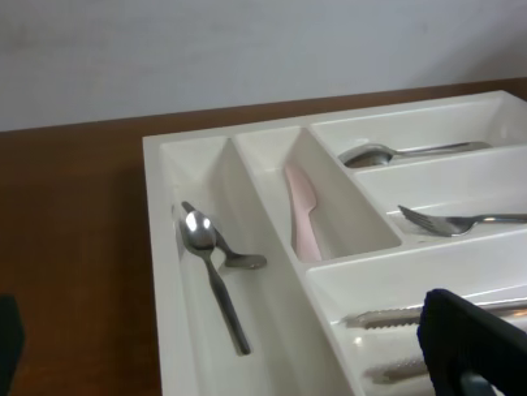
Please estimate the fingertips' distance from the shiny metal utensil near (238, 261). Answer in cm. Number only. 25.5
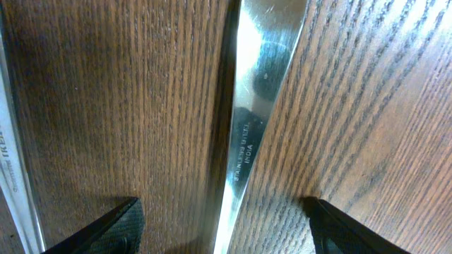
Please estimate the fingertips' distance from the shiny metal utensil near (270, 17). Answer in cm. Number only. 7.3
